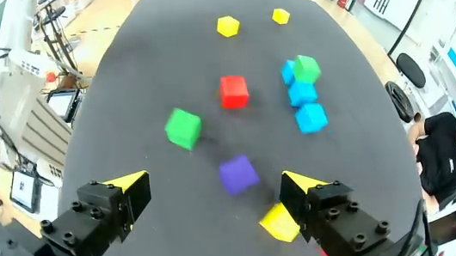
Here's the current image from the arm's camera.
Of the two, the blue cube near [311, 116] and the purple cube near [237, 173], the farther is the blue cube.
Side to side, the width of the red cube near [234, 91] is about 35 mm.
